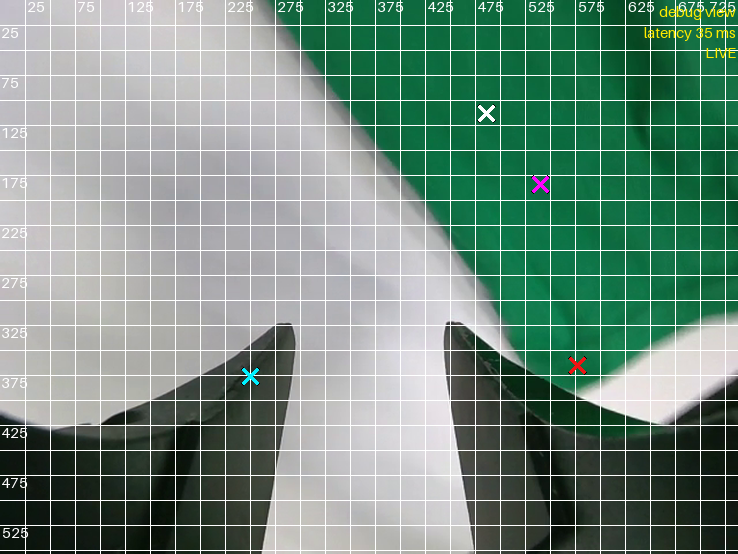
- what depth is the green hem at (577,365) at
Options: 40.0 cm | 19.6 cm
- 19.6 cm
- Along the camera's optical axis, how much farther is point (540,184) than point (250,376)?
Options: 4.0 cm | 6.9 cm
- 6.9 cm
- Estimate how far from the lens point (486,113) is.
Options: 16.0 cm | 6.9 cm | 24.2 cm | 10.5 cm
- 16.0 cm
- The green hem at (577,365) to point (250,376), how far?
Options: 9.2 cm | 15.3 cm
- 15.3 cm
